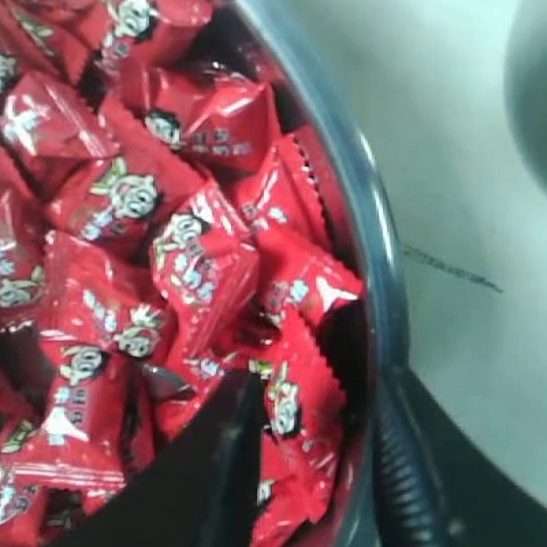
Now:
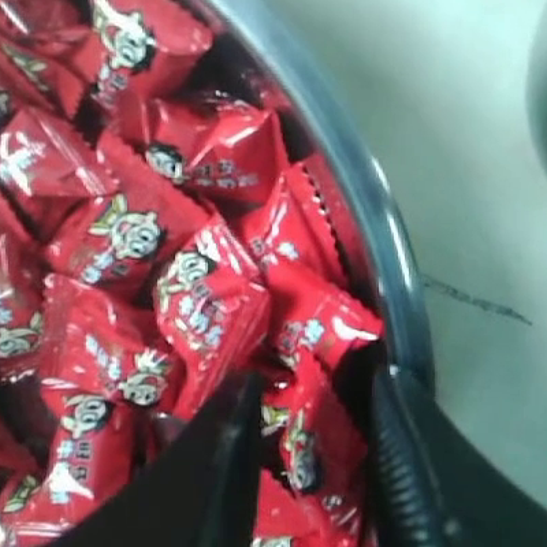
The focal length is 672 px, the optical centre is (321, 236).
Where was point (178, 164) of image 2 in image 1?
[176, 131]
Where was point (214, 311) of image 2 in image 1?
[206, 268]
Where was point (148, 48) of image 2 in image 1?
[151, 19]
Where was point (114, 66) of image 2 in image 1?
[118, 34]
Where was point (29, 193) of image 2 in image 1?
[33, 153]
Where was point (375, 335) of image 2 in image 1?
[355, 295]
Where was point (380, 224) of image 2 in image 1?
[365, 195]
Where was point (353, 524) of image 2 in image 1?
[330, 468]
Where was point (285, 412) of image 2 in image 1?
[269, 366]
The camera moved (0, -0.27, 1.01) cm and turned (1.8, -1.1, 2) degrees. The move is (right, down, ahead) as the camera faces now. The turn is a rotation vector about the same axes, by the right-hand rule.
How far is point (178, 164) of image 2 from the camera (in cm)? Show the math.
Match in image 1: (176, 131)
Lens distortion: small
Without the rotation = (176, 131) rotated by (-1.8, 1.1, -2) degrees = (187, 158)
Shift in x = 187 - 178 = 9 px, too small to triangulate
Estimated depth: about 14.6 cm
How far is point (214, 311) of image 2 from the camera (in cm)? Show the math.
Match in image 1: (206, 268)
Lens distortion: small
Without the rotation = (206, 268) rotated by (-1.8, 1.1, -2) degrees = (221, 293)
Shift in y = 293 - 311 = -18 px
Pixels from centre = 293 - 236 = 57 px
Depth = (focal length * move down - pixels from centre * move ahead) / shift = (672 * (-0.27) - 57 * 1.01) / (-18) = (-181.44 - 57.57) / (-18) = -239.01 / (-18) = 13.3 cm
